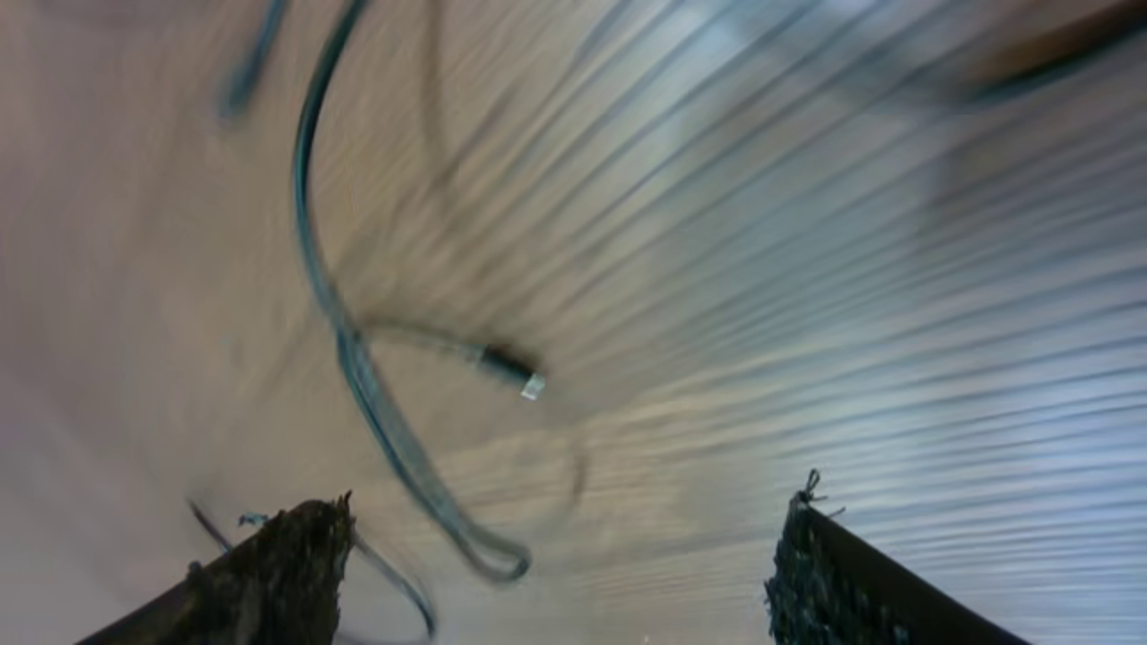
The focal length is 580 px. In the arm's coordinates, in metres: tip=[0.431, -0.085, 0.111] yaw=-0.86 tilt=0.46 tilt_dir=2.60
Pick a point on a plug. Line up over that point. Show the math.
Plug: pixel (513, 373)
Spot straight below the gripper: (728, 252)
Gap right in the image ≈ -0.084 m
Gap up in the image ≈ -0.077 m
Image right, in the arm's axes = (cos(yaw), sin(yaw)) = (cos(-0.86), sin(-0.86)) = (0.652, -0.758)
Image up, in the arm's axes = (-sin(yaw), cos(yaw)) = (0.758, 0.652)
Move = gap right × image right + gap up × image up = -0.084 × (0.652, -0.758) + (-0.077) × (0.758, 0.652) = (-0.113, 0.013) m
Target = tip + move = (0.431, -0.085) + (-0.113, 0.013) = (0.318, -0.072) m
Distance to move = √((-0.113)² + 0.013²) = 0.114 m
Already lined up (within 0.02 m)? 0.114 ≥ 0.02, so no
